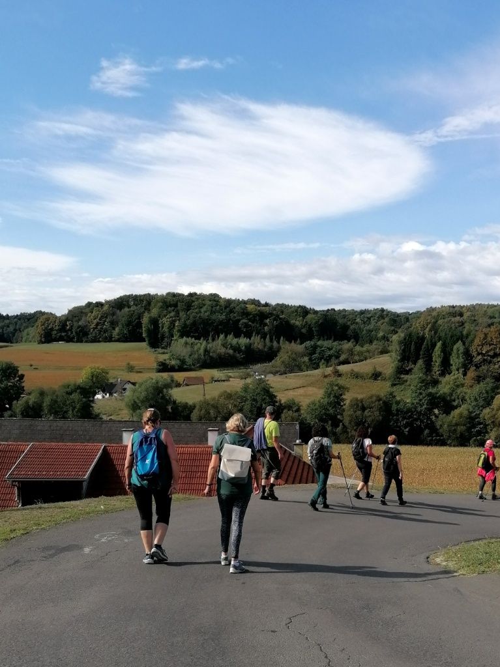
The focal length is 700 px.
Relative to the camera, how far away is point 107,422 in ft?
133

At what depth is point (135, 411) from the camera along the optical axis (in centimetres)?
7725

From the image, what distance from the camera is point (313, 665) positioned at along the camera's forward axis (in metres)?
5.03

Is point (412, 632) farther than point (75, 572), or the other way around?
point (75, 572)

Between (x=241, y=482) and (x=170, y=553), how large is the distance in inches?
58.8

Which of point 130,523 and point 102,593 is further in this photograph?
point 130,523

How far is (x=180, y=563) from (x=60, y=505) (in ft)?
18.1

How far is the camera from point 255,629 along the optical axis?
574cm

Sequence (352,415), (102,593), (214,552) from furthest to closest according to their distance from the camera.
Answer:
(352,415) > (214,552) > (102,593)

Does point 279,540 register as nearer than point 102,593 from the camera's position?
No

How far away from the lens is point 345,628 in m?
5.84

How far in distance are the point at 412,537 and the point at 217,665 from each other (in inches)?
255

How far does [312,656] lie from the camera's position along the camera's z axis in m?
5.19

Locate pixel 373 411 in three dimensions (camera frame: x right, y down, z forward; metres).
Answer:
(12.88, 8.17, 72.31)

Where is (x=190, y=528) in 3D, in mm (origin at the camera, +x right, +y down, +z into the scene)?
(-903, 2940, 10469)

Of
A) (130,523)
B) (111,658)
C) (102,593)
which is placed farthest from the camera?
(130,523)

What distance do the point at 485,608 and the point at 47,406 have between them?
75.2 metres

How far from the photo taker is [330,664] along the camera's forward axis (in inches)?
199

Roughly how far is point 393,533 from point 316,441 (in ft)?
8.04

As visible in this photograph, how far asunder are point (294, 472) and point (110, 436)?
18268 mm

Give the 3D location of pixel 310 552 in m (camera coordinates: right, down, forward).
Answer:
(0.80, 2.87, 9.12)

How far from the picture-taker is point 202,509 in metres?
12.4

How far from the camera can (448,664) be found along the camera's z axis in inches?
201
